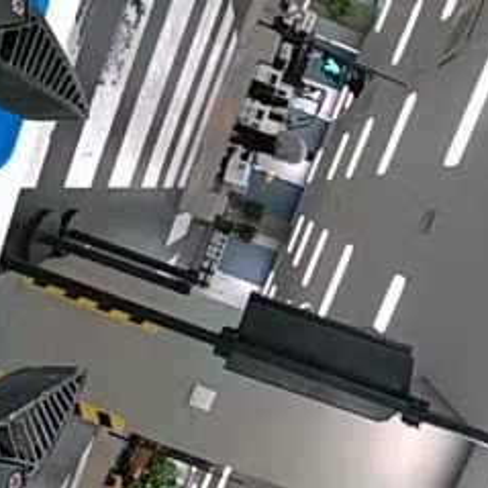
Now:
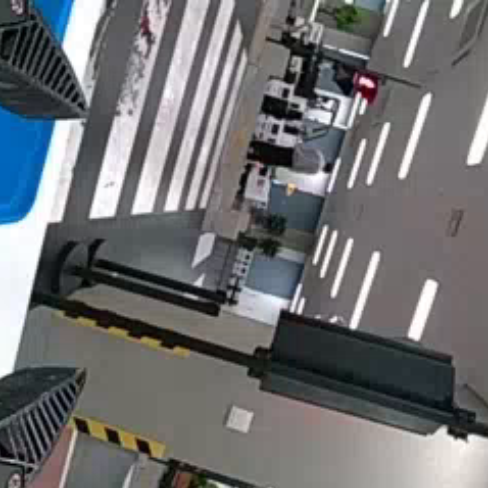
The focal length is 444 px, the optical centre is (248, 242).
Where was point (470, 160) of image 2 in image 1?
[447, 161]
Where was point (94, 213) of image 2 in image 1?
[70, 182]
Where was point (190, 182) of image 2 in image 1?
[171, 160]
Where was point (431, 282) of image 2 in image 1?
[400, 278]
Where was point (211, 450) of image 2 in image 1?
[172, 426]
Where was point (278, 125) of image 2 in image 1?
[263, 111]
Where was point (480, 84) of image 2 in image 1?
[464, 88]
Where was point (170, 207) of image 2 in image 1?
[148, 183]
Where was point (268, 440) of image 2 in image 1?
[229, 419]
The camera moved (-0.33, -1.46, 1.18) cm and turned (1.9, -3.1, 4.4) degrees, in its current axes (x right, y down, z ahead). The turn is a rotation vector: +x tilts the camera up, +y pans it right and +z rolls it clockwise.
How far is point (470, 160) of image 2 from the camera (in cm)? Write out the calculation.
In image 1: (447, 161)
Lens distortion: small
With the camera's turn undone = (447, 161) rotated by (-1.9, 3.1, -4.4) degrees = (469, 158)
Shift in y = 158 - 160 = -2 px, too small to triangulate
Depth ≈ 404.5 cm
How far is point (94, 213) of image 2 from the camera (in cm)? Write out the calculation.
In image 1: (70, 182)
Lens distortion: small
With the camera's turn undone = (70, 182) rotated by (-1.9, 3.1, -4.4) degrees = (94, 211)
Shift in y = 211 - 213 = -2 px, too small to triangulate
Depth ≈ 254.1 cm
